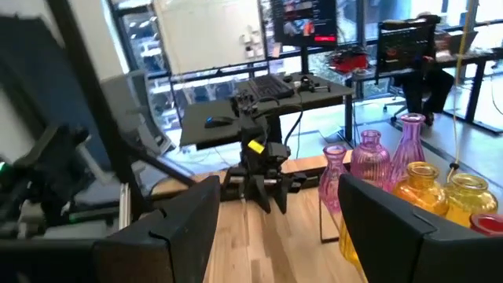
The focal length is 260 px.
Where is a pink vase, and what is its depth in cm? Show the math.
Pixel: (334, 152)
Opposite edges: (328, 209), (337, 145)
Size in the image = √((337 − 328)² + (209 − 145)²) = 65 px
Physical size ≈ 11.1 cm
Depth = focal length × physical size ÷ size in the image = 260 × 11.1 ÷ 65 = 44.4 cm
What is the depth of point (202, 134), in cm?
110.9
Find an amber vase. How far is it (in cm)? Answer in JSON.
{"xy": [418, 189], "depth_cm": 30.5}
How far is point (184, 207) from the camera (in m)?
0.075
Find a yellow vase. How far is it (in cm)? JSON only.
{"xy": [470, 200], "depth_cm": 31.0}
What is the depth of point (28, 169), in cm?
63.4
